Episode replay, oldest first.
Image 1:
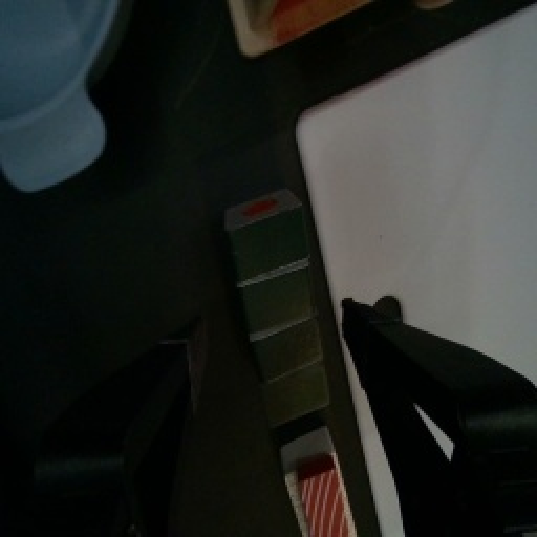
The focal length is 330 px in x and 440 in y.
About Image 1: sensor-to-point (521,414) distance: 7.2 centimeters
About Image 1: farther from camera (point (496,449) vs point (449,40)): point (449,40)
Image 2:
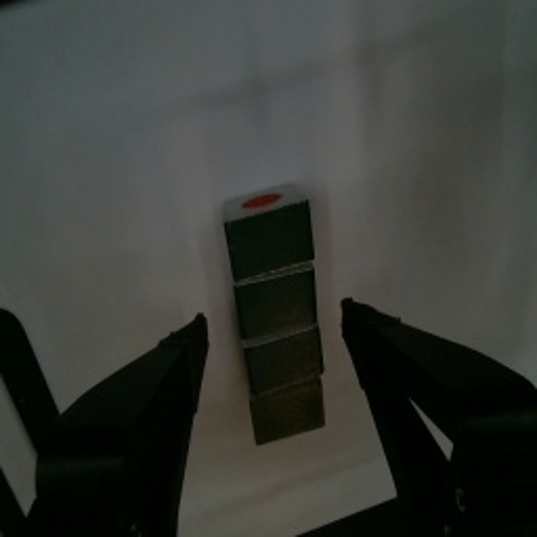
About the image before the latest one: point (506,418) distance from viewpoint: 7.2 centimeters
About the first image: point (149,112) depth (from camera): 17.2 centimeters
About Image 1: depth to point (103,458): 6.9 centimeters
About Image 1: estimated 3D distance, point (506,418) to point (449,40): 16.3 centimeters
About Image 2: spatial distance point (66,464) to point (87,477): 0.5 centimeters
